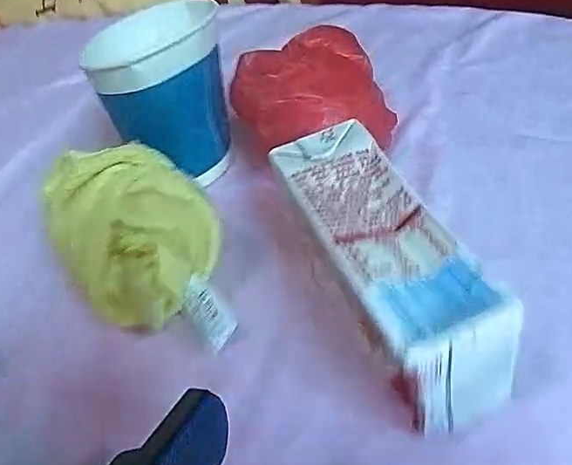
- Is the spot at (41, 434) nearer than 0.1 meters to the camera or not? Answer yes or no.
- No
- Is the spot at (29, 231) nearer than 0.18 meters to the camera or not? Answer yes or no.
- No
- Is the spot at (142, 157) nearer than 0.29 meters to the camera or not? Answer yes or no.
- Yes
- Is the spot at (5, 307) nearer than 0.4 meters to the camera or not? Answer yes or no.
- Yes
- Is the spot at (499, 156) nearer than 0.62 meters to the camera or not? Answer yes or no.
- Yes
